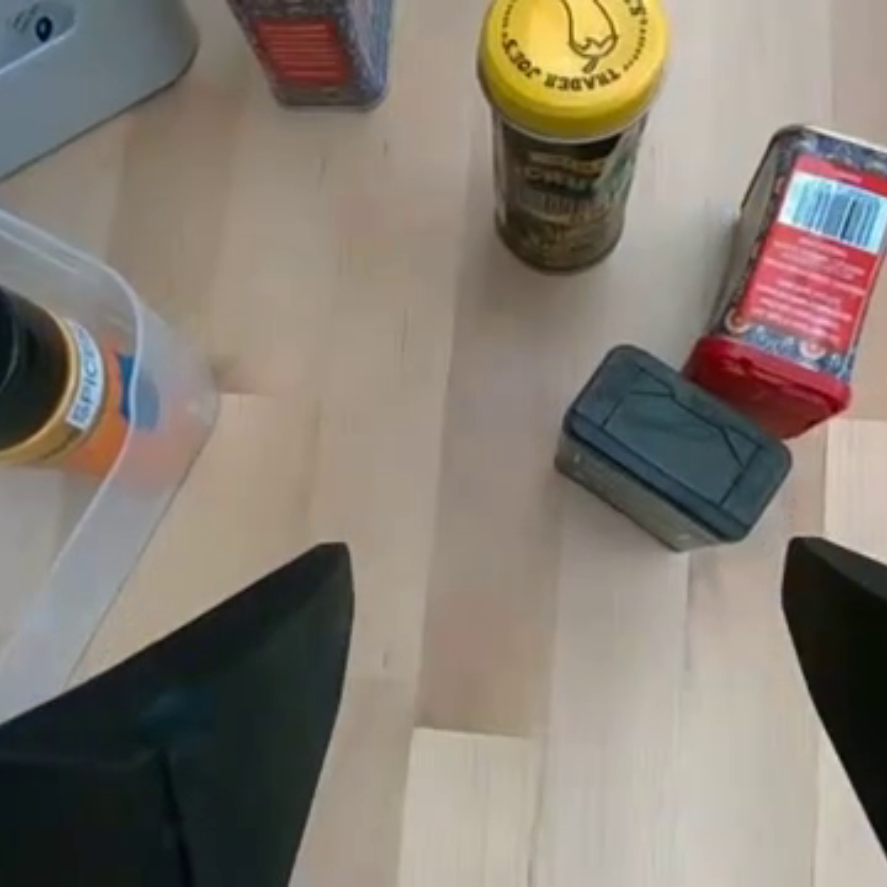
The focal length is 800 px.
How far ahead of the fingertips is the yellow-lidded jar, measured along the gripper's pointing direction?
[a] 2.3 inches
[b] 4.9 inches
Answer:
[b]
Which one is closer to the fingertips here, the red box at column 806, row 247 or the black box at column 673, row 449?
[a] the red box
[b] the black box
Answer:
[b]
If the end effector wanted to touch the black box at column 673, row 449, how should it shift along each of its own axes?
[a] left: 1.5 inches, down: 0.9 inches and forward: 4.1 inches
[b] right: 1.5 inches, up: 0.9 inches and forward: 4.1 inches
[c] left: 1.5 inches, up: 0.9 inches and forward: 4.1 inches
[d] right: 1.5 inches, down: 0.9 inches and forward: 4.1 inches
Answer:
[d]
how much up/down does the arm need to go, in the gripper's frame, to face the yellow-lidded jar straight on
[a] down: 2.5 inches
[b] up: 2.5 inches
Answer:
[b]
